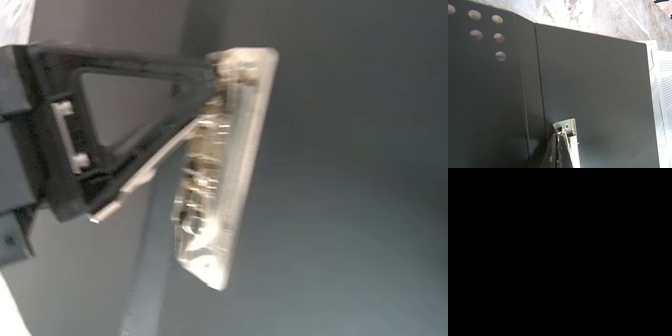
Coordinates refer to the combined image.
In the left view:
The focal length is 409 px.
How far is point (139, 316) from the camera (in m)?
0.218
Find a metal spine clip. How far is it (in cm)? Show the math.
Location: (226, 164)
Edge pixels: (194, 276), (245, 48)
Apparent size = sqrt((245 - 194)**2 + (276 - 48)**2) = 234 px
Real size ~ 10.0 cm
Distance = focal length * real size / apparent size = 409 * 10.0 / 234 = 17.5 cm
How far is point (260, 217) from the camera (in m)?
0.167
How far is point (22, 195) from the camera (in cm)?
13.2
